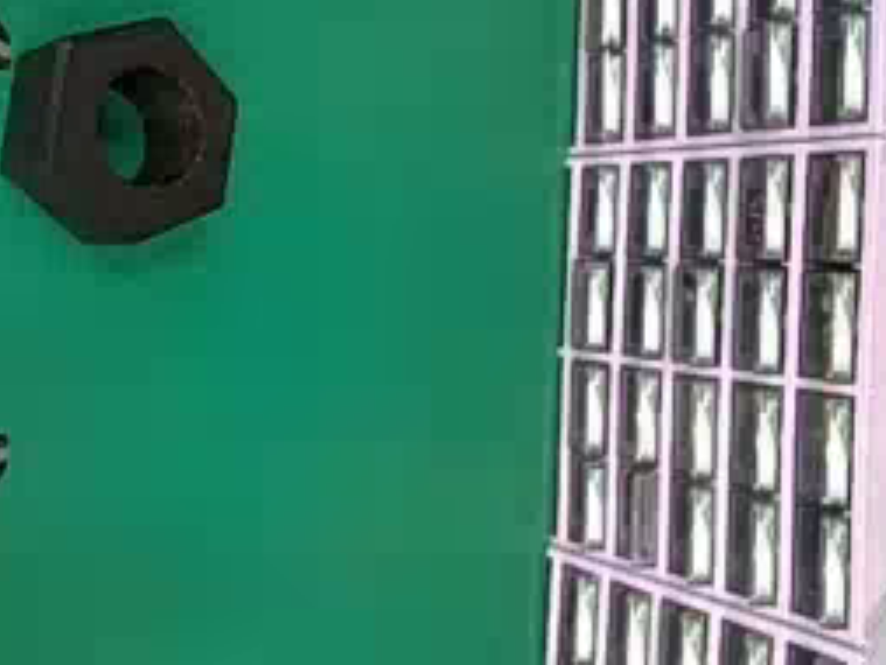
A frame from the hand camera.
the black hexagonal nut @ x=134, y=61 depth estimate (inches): 12
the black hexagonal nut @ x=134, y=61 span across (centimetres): 10
